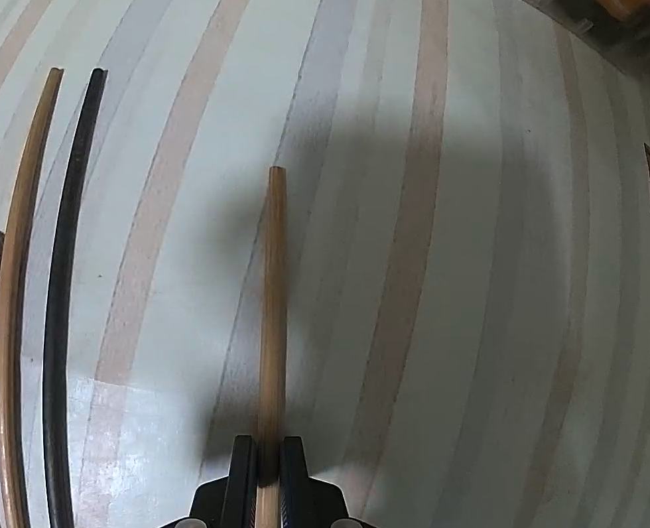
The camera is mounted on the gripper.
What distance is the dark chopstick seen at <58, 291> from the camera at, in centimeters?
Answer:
around 13.6cm
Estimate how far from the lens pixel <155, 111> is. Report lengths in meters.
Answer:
around 0.155m
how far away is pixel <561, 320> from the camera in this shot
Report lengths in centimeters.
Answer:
around 17.5cm
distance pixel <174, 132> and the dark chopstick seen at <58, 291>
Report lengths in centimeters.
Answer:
around 7.9cm
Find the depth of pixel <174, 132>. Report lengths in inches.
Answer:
around 6.1in
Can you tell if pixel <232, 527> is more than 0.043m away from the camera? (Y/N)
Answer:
Y
